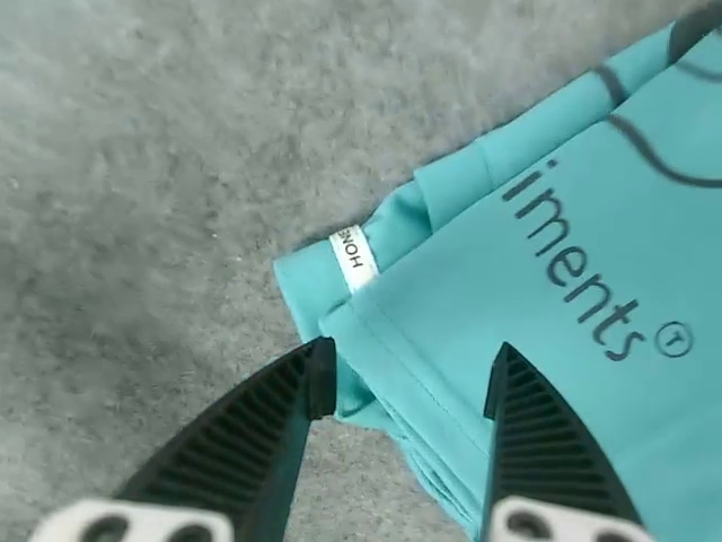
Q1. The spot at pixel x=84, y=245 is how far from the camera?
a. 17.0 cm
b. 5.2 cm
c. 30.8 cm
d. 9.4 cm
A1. a

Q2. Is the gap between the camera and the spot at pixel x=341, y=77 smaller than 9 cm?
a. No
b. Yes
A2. a

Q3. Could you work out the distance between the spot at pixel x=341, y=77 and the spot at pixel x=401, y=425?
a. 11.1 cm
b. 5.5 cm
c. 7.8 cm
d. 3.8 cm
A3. a

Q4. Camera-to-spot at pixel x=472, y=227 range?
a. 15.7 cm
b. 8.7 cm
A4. a

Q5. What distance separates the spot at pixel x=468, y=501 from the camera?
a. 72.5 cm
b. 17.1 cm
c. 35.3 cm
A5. b

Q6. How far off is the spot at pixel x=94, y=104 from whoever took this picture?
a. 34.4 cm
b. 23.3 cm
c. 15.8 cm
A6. c

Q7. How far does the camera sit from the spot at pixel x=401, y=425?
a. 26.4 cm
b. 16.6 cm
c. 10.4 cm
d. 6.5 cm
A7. b

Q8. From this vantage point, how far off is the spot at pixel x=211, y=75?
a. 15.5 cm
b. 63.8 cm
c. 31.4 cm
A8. a

